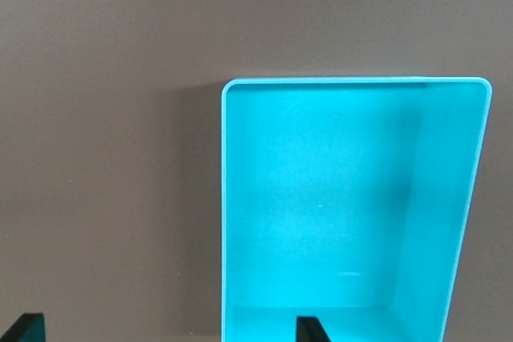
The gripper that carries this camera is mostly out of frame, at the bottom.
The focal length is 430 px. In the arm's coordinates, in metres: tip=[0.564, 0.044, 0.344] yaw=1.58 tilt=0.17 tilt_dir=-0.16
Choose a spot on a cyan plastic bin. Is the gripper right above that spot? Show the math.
Cyan plastic bin: pixel (348, 173)
Going straight down, the gripper lands at: (198, 136)
Gap right in the picture: about 0.179 m
Gap up in the picture: about -0.047 m
Picture right, in the arm's axes = (cos(yaw), sin(yaw)) = (cos(1.58), sin(1.58)) = (-0.009, 1.000)
Picture up, in the arm's axes = (-sin(yaw), cos(yaw)) = (-1.000, -0.009)
Move = gap right * picture right + gap up * picture up = 0.179 * (-0.009, 1.000) + (-0.047) * (-1.000, -0.009) = (0.045, 0.179) m
New position = tip + move = (0.564, 0.044) + (0.045, 0.179) = (0.609, 0.223) m
Length of the move = sqrt(0.045^2 + 0.179^2) = 0.185 m
Lined up (within 0.02 m)? 0.185 >= 0.02, so no
